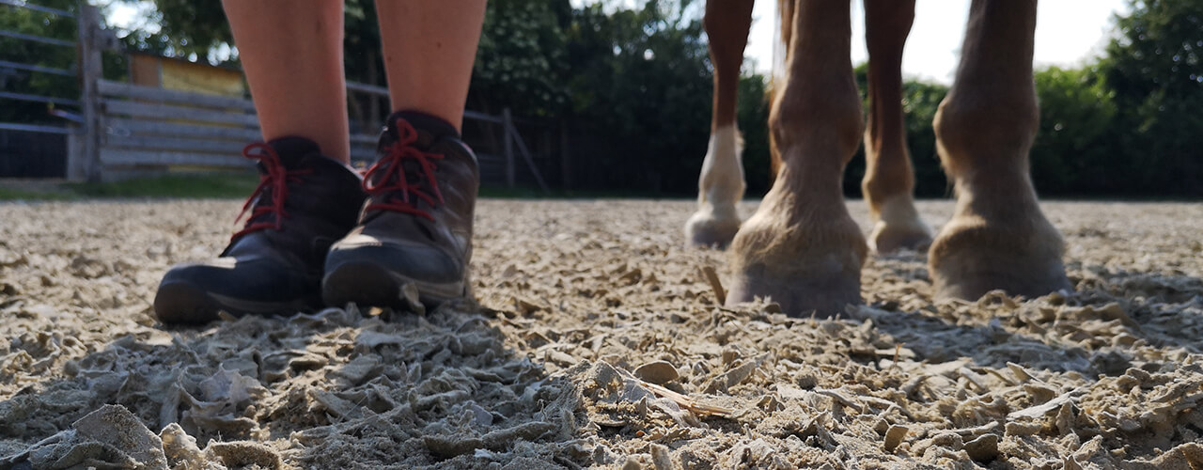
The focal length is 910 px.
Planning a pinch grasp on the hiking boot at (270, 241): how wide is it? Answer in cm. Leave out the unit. 8.9
